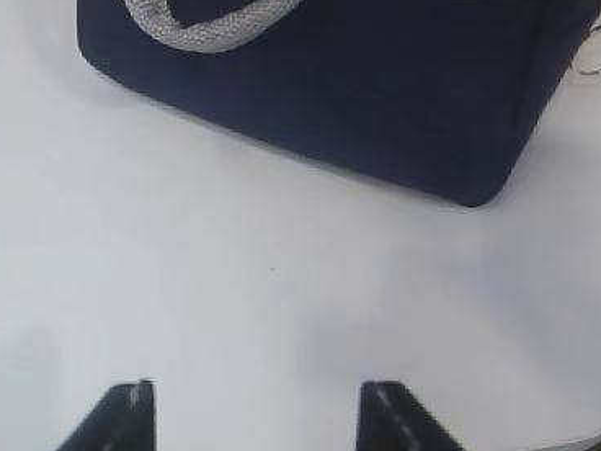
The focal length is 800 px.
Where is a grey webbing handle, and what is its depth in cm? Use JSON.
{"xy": [209, 33], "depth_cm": 28.2}
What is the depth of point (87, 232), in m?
0.34
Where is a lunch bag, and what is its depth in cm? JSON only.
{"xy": [374, 61], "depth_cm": 30.8}
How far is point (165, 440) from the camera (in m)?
0.30
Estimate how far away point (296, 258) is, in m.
0.34
